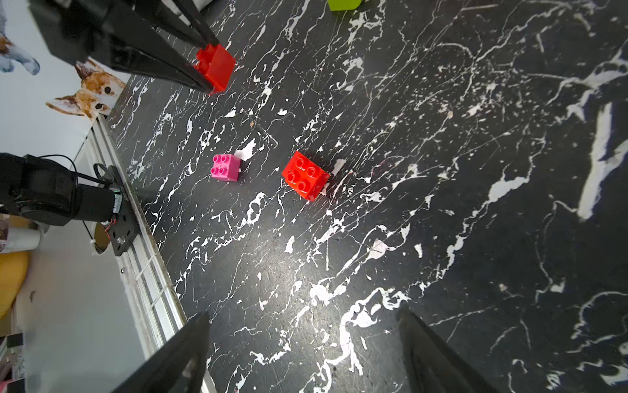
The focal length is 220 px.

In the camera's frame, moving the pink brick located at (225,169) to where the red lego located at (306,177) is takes 10.9 cm to the right, 1.8 cm down and 8.0 cm back.
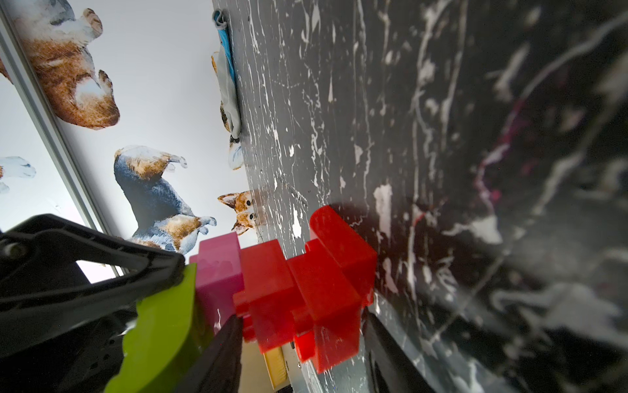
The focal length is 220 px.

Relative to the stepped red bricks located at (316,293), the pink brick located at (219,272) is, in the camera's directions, 4.2 cm to the left, 0.4 cm up and 1.2 cm forward.
